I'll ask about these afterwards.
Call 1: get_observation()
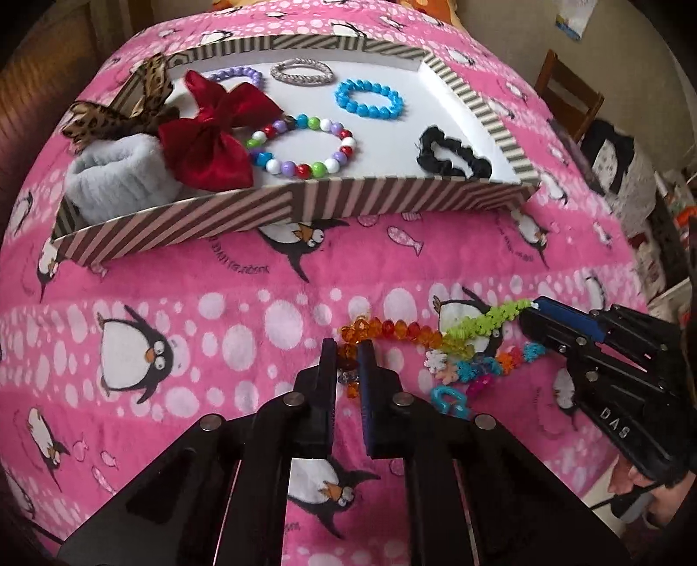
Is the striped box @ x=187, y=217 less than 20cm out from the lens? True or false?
true
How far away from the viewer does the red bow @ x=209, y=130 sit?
12.6cm
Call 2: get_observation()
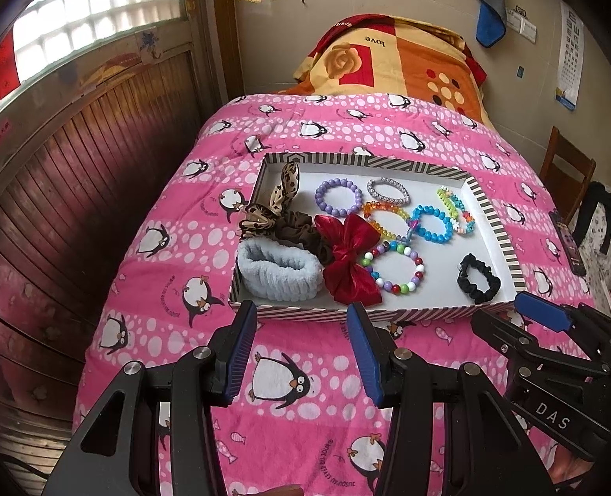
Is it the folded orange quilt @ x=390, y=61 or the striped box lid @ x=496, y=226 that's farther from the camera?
the folded orange quilt
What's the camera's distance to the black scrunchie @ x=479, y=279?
24.3cm
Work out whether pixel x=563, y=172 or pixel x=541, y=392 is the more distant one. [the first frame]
pixel x=563, y=172
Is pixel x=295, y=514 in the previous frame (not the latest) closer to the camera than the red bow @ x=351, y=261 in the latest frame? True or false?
true
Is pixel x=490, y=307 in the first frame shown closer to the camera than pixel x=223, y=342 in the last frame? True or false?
false
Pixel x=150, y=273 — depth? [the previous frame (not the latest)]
12.0cm
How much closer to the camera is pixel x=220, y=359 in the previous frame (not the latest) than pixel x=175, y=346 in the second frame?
8.5cm
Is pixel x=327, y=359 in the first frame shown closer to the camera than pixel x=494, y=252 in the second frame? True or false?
true
